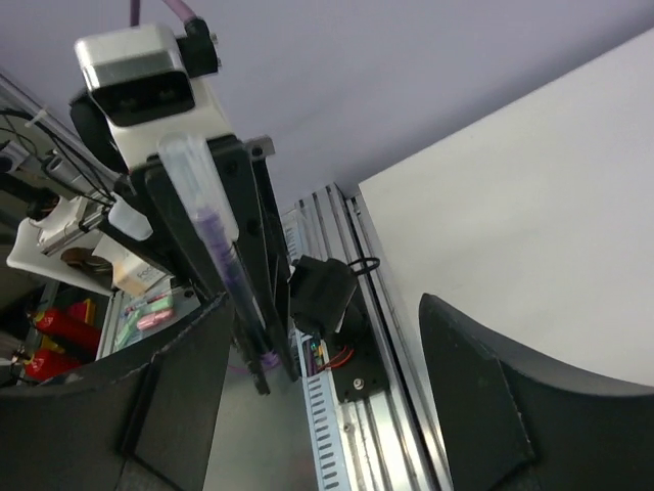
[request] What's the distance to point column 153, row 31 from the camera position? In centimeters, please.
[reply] I'd say 17.1 cm.
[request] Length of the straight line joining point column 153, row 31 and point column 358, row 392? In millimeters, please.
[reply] That's roughly 449 mm.
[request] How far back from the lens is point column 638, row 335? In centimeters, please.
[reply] 40.8 cm, roughly.
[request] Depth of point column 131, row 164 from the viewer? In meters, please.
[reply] It's roughly 0.206 m from the lens.
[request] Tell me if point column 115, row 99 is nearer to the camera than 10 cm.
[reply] No
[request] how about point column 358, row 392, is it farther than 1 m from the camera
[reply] No
